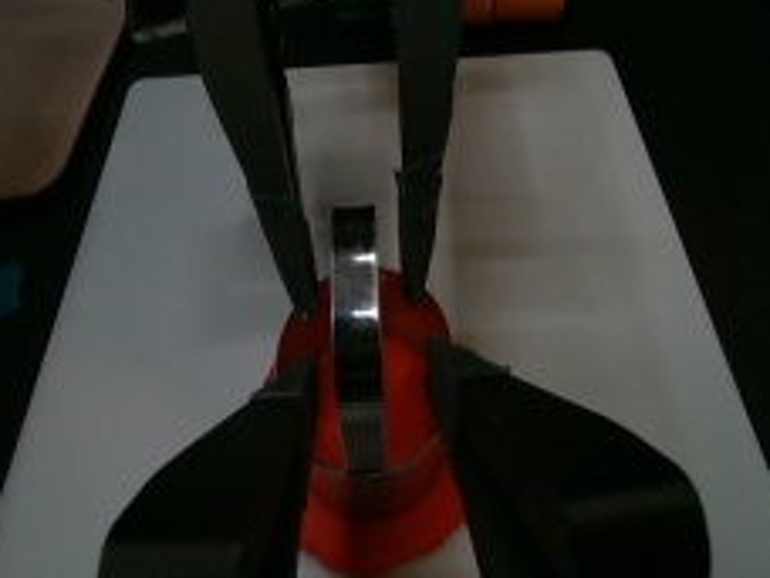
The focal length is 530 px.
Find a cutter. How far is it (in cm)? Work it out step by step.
Position in the image: (359, 305)
Edge pixels: (332, 347), (379, 345)
Apparent size = √((379 − 332)² + (347 − 345)²) = 47 px
True size ≈ 1.1 cm
Depth = focal length × true size ÷ apparent size = 530 × 1.1 ÷ 47 = 12.4 cm
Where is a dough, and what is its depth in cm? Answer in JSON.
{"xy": [369, 525], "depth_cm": 16.5}
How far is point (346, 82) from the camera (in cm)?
28.3
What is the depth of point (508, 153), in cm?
24.9
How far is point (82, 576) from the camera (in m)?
0.17
